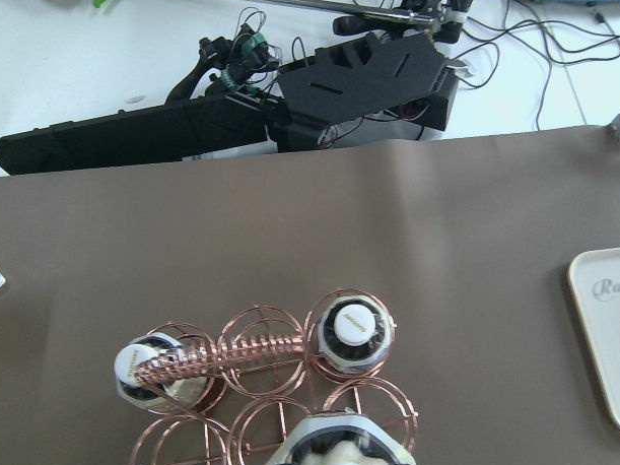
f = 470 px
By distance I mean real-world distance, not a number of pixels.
The distance from the spot at pixel 509,186 to the spot at pixel 31,49 is 36.3 in.
From the viewpoint of this photo, the spot at pixel 491,314 is 22.3 in away.
The spot at pixel 577,434 lies at roughly 19.9 in from the camera.
